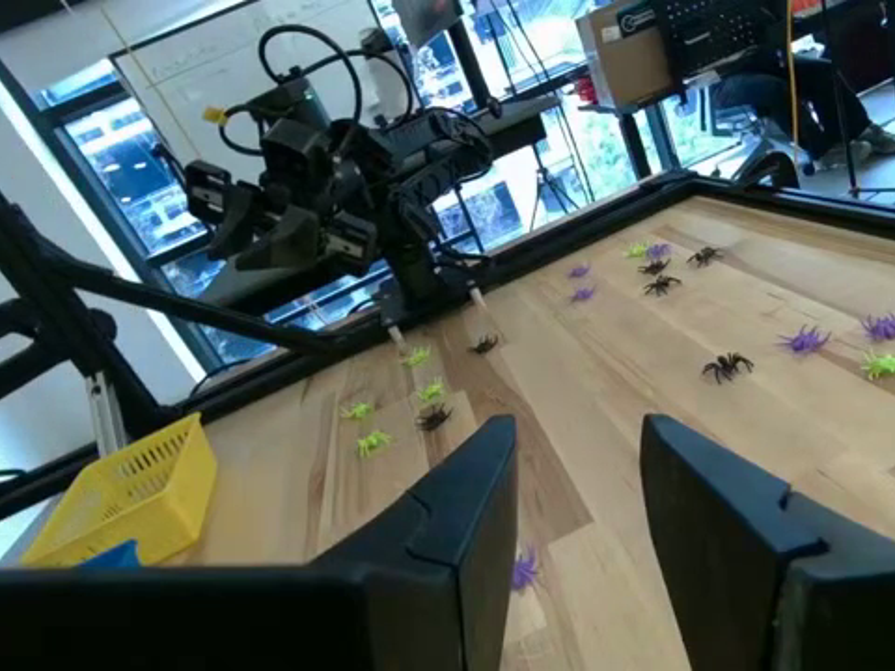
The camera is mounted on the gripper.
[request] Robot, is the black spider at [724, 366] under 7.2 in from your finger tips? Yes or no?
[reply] No
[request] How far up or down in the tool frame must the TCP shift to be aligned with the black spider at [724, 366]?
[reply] Down 4.4 in
